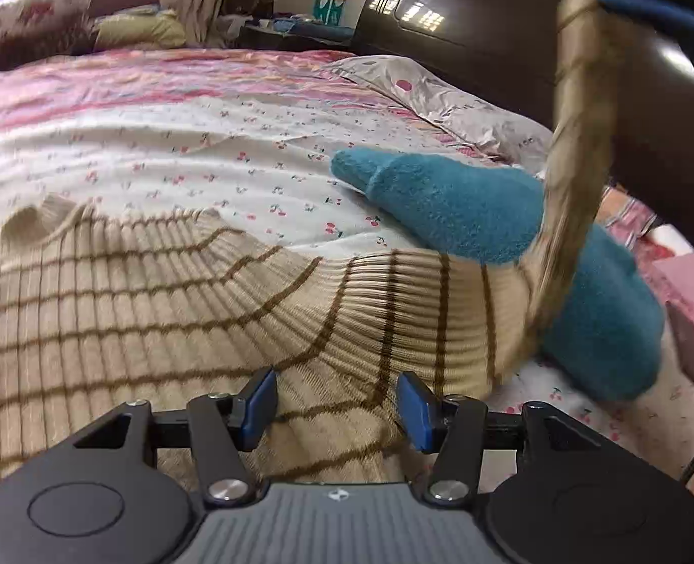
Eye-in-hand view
<question>Camera-to-pixel column 496, row 461 range?</question>
<answer>Roughly 17 cm.</answer>
<question>How far away does the dark headboard @ column 486, row 17 sit from the point where this was shot?</question>
<answer>Roughly 92 cm.</answer>
<question>Does the gap between the lens and the teal fuzzy garment @ column 461, row 204 exceed 54 cm?</question>
<answer>No.</answer>
